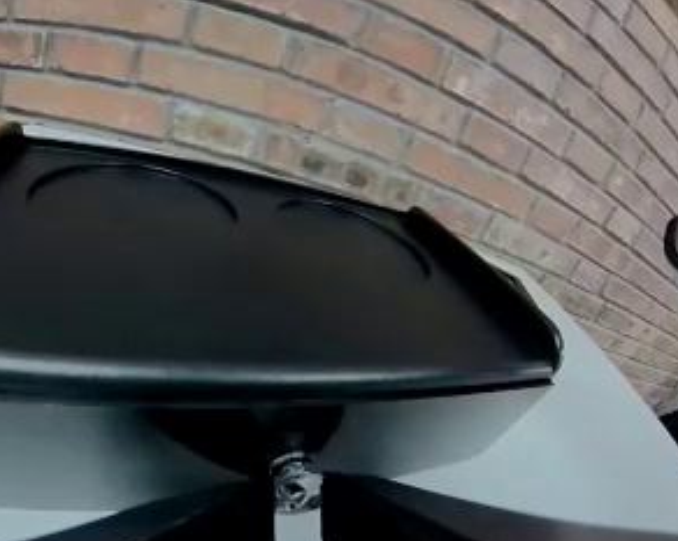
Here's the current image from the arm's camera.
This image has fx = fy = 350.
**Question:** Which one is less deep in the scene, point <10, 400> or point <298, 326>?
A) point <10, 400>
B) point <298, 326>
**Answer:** A)

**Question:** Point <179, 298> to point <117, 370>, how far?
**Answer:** 3 centimeters

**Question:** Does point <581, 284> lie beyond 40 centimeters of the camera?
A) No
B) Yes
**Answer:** B)

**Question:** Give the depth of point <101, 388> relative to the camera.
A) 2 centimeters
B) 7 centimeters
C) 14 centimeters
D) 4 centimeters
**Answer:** B)

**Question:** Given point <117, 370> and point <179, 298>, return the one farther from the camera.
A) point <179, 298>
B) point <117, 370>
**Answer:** A)

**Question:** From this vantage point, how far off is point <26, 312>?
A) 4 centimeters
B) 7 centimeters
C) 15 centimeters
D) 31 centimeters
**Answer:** B)

